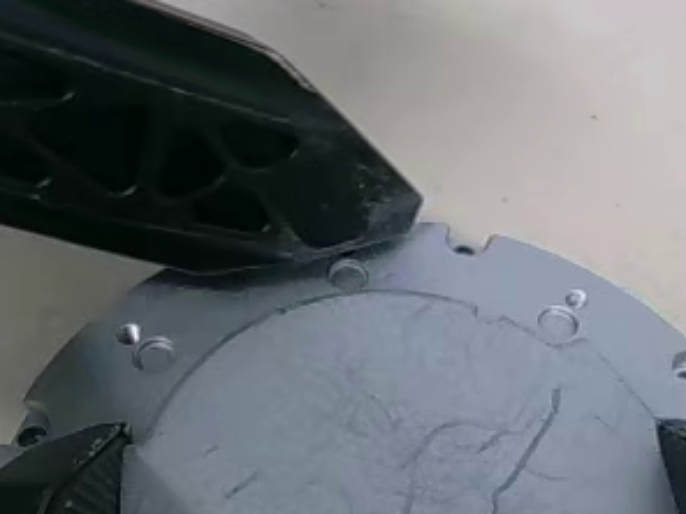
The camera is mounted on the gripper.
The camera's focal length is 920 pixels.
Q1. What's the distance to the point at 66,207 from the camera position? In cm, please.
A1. 10.2

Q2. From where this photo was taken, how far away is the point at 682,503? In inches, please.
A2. 3.6

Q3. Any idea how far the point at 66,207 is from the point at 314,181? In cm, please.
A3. 2.8

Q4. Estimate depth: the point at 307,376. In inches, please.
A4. 4.0

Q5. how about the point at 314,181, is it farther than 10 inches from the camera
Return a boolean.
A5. False

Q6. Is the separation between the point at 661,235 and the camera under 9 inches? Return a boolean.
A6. True

